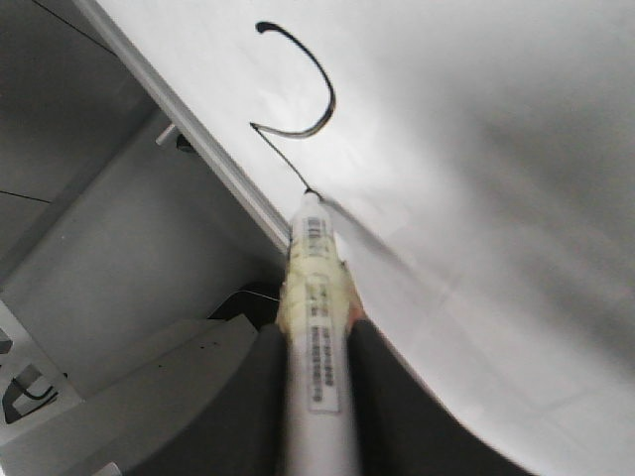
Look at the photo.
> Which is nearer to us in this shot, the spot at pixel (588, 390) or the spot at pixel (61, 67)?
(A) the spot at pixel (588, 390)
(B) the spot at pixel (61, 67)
A
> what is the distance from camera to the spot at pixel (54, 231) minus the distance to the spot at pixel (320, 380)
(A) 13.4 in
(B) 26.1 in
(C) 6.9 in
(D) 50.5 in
D
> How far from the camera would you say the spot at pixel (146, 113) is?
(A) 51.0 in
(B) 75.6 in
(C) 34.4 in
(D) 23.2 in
A
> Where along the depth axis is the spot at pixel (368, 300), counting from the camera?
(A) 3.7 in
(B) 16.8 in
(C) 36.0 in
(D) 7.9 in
D
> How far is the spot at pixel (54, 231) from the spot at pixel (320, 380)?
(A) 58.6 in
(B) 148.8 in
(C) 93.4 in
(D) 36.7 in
A
